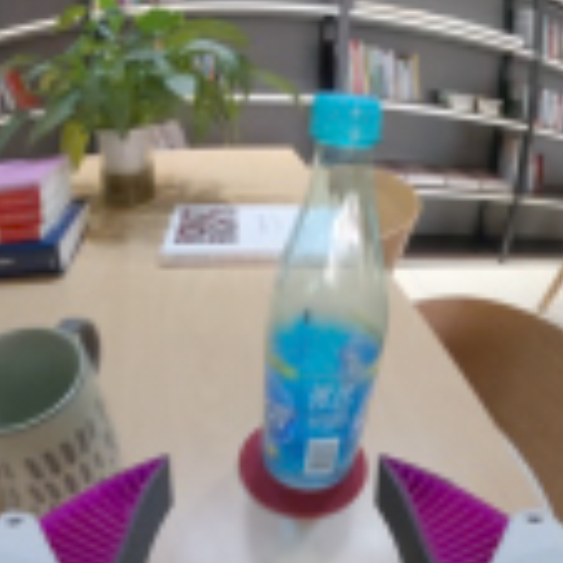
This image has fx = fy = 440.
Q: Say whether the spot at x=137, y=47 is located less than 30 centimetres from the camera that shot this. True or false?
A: false
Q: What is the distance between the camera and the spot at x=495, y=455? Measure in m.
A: 0.29 metres
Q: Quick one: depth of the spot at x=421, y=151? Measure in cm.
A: 229 centimetres
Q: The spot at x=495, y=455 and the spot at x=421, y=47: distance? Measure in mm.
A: 2234 millimetres
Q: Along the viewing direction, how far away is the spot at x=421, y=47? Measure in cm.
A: 196 centimetres
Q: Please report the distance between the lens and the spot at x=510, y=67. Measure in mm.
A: 2011 millimetres
